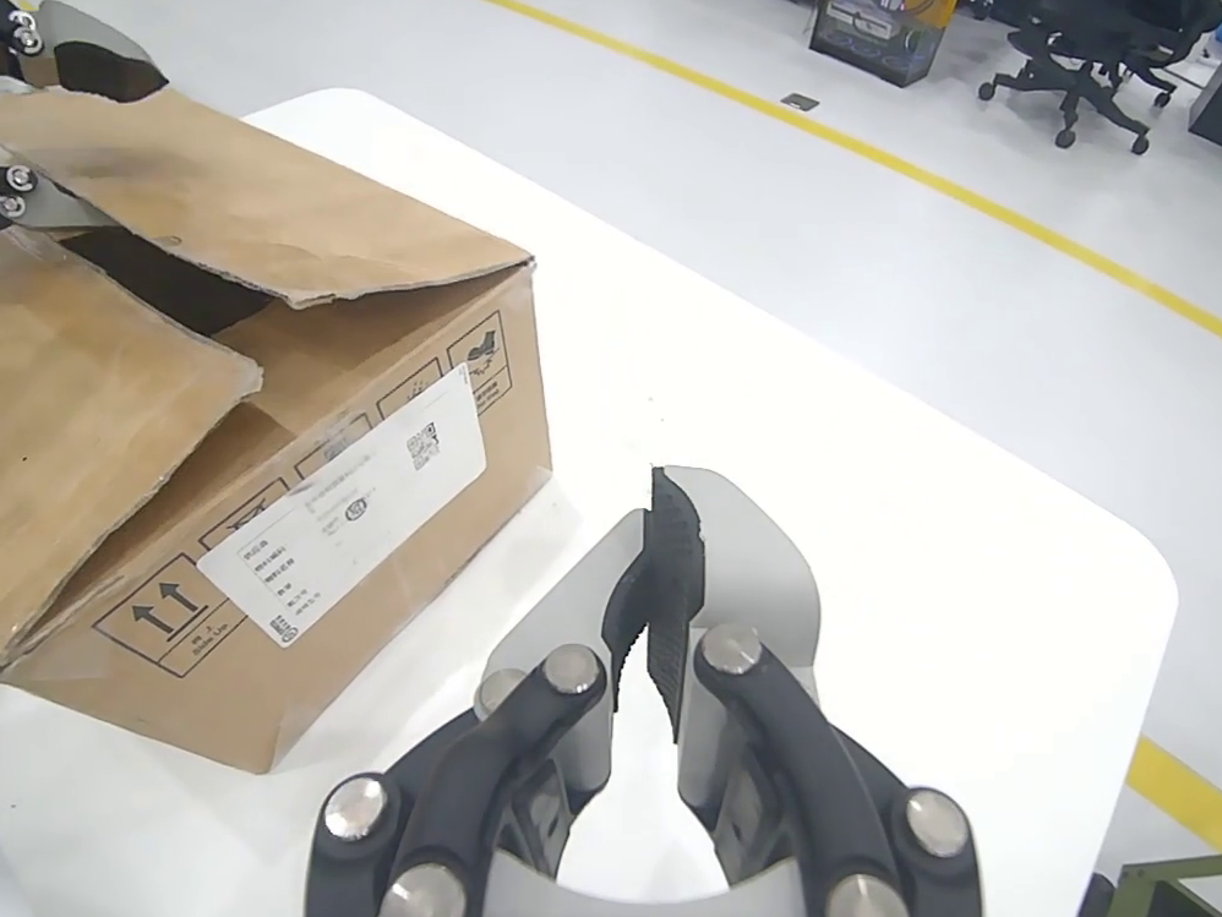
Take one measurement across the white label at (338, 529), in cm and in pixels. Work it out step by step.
True span ≈ 12.6 cm
Edge pixels: (238, 606), (478, 423)
Span in the image = √((478 - 238)² + (606 - 423)²) = 302 px
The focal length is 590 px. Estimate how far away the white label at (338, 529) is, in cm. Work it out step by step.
Distance from the camera = focal length × true span / span in the image = 590 × 12.6 / 302 = 24.6 cm
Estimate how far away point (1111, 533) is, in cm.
40.4
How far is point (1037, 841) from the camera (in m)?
0.297
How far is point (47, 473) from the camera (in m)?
0.184
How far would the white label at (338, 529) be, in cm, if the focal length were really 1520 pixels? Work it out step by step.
Distance from the camera = focal length × true span / span in the image = 1520 × 12.6 / 302 = 63.4 cm
